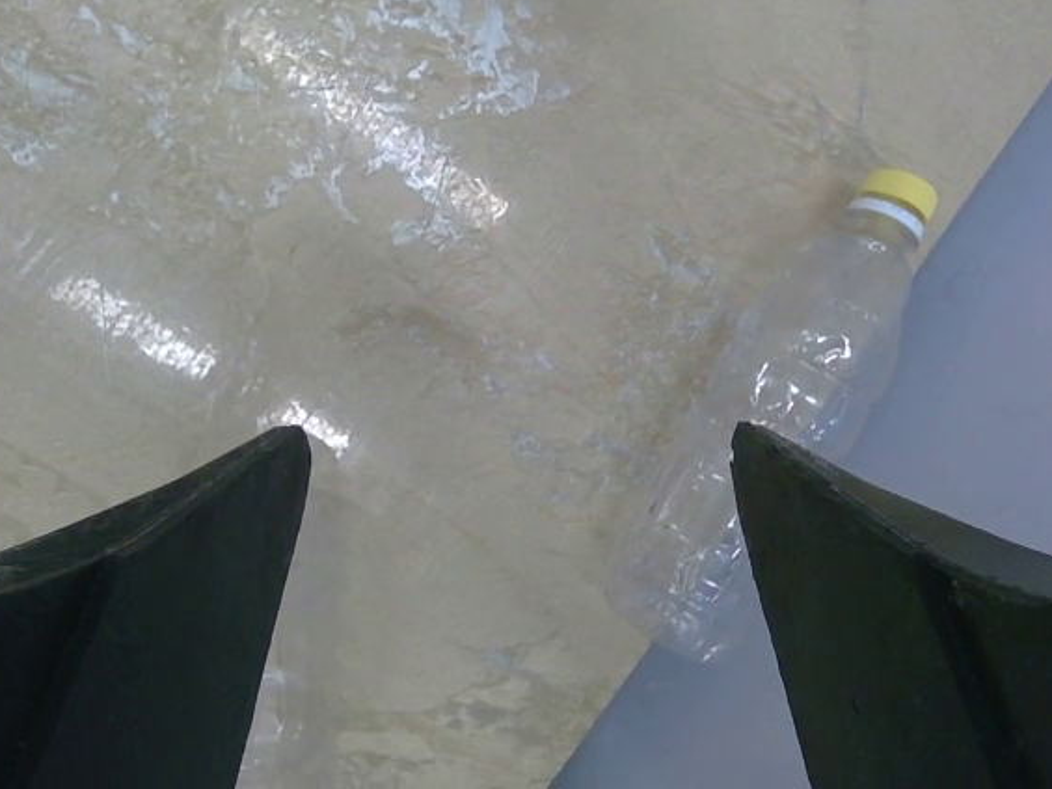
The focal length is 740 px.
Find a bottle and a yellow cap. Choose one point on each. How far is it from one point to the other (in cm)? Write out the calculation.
Bottle: pixel (805, 365), depth ≈ 27.8 cm
Yellow cap: pixel (896, 185), depth ≈ 29.0 cm
Difference in the image plane ≈ 8.3 cm
Depth difference = 29.0 - 27.8 = 1.2 cm
Total distance = sqrt(difference in the image plane^2 + depth difference^2) = sqrt(8.3^2 + 1.2^2) = 8.4 cm
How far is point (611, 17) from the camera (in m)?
0.286
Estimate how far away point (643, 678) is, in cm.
38.2
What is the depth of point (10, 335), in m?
0.256
